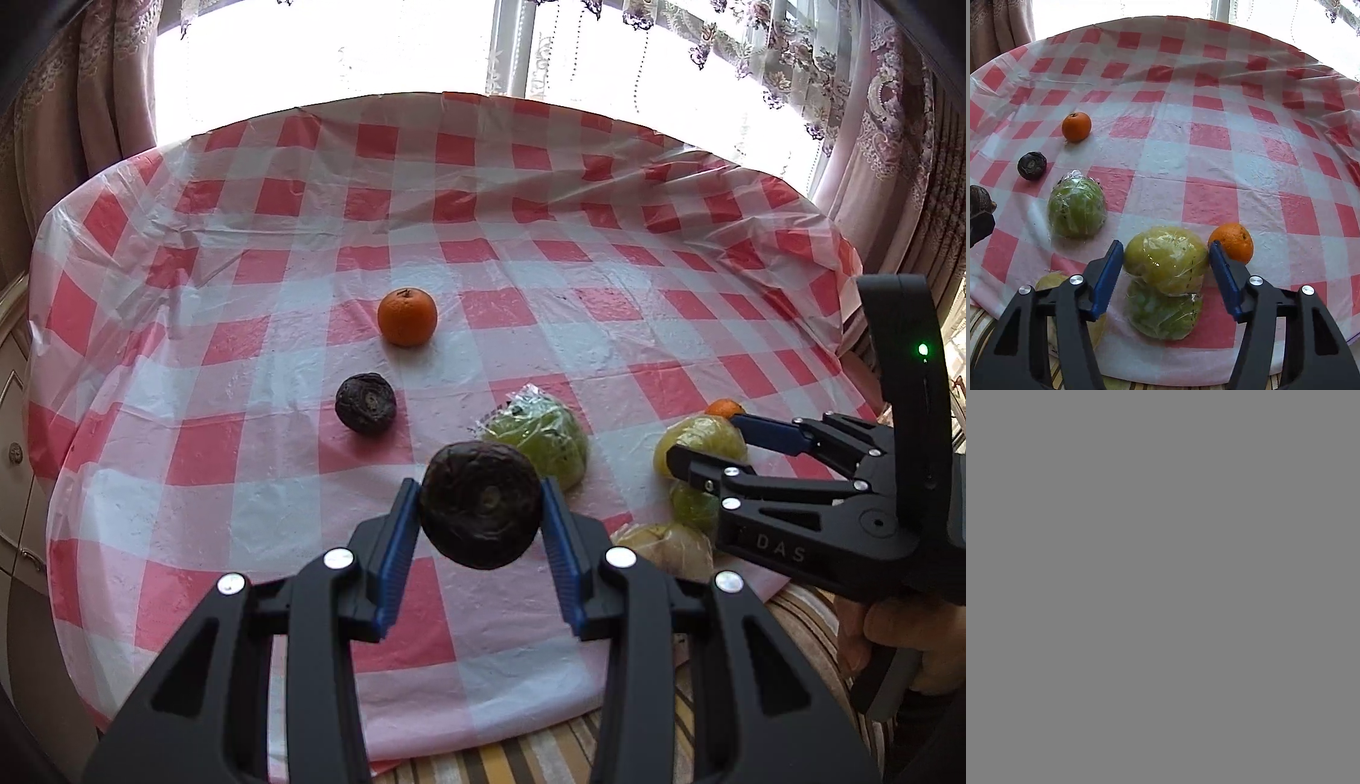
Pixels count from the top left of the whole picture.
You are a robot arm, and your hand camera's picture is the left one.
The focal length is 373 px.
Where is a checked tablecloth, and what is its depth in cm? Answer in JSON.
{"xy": [254, 447], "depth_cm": 20.1}
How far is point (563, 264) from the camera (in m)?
0.379
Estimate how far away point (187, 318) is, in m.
0.265
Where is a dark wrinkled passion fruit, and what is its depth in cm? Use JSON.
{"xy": [479, 505], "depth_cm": 10.5}
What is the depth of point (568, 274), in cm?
36.5
